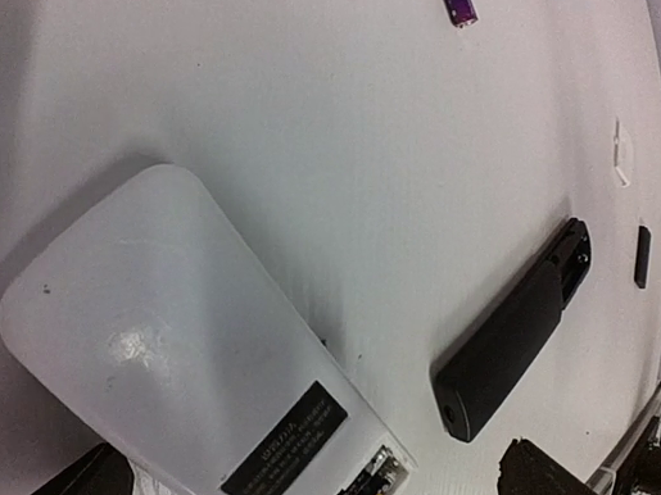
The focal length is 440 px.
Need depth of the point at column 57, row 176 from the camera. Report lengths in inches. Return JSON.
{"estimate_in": 3.3}

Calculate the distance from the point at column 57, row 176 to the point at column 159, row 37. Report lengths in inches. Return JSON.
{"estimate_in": 1.7}

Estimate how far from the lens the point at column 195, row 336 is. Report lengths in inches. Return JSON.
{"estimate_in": 3.5}

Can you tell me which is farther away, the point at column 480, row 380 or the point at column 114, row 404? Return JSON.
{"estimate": "point at column 480, row 380"}

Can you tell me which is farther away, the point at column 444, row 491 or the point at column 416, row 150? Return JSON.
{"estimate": "point at column 444, row 491"}

